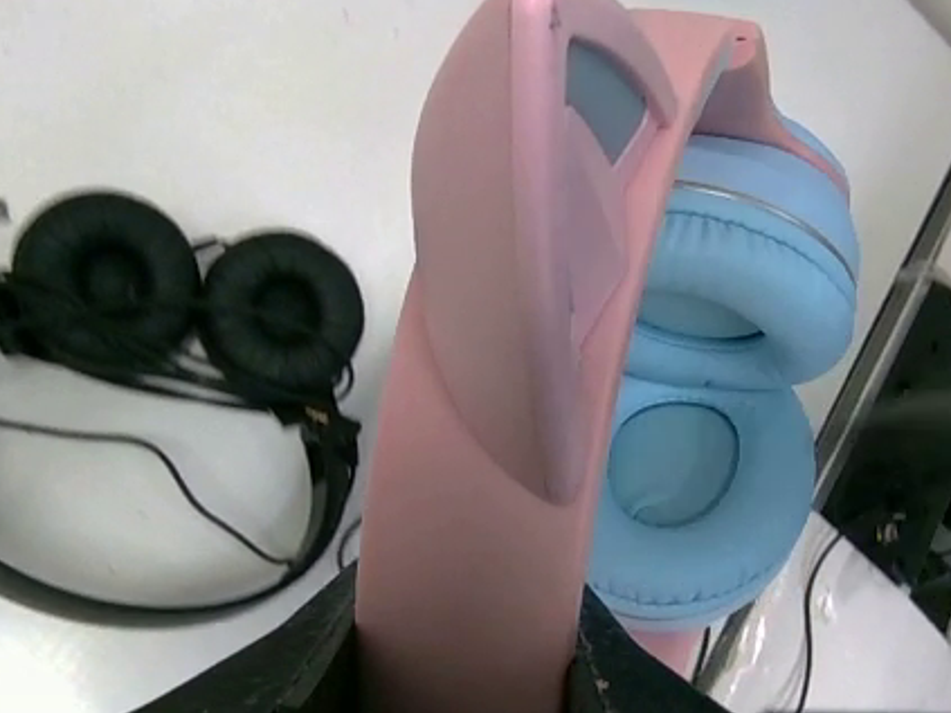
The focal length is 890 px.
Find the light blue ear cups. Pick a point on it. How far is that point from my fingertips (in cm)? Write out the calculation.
Where the fingertips would meet: pixel (467, 586), depth ≈ 14.9 cm
Light blue ear cups: pixel (729, 367), depth ≈ 22.0 cm
Forward = object depth − fingertip depth = 22.0 − 14.9 = 7.1 cm
Right of the fingertips ≈ 6.2 cm
Down from the fingertips ≈ -4.6 cm
Total distance = √(forward² + right² + down²) = √(7.1² + 6.2² + (-4.6)²) = 10.5 cm
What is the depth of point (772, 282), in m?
0.19
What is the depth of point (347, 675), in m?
0.11
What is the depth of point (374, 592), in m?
0.11
